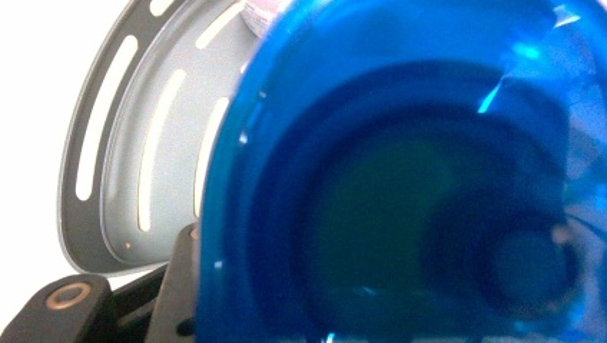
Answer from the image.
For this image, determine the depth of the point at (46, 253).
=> 21.9 cm
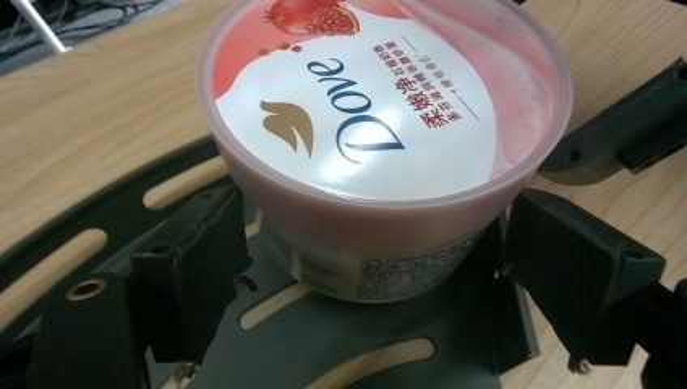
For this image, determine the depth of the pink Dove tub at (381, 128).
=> 7.1 cm
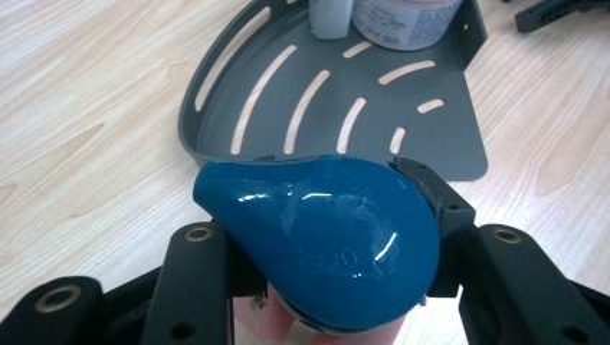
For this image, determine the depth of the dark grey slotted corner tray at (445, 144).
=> 24.3 cm
